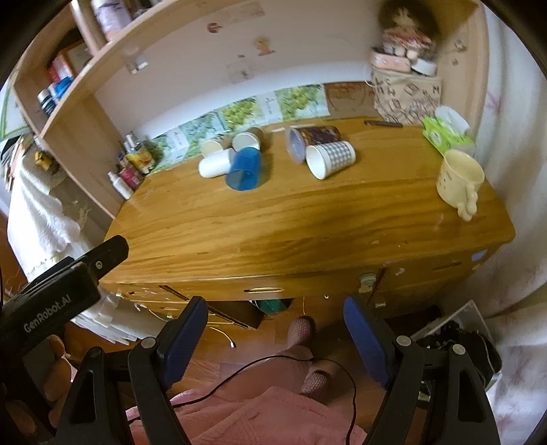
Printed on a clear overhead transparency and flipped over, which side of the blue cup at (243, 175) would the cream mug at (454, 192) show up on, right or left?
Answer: left
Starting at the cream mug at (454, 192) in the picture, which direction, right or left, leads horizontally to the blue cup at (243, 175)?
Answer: left
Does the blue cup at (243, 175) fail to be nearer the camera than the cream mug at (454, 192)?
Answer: yes
